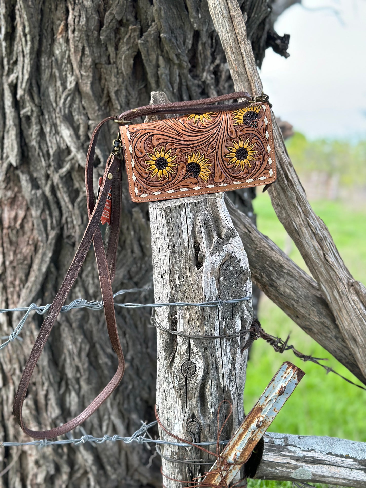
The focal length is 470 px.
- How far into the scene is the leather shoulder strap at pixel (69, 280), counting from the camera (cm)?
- approximately 62.3 cm
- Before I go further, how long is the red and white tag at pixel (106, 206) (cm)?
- approximately 7.0 cm
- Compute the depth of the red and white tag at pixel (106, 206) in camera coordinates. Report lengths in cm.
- approximately 67.2 cm
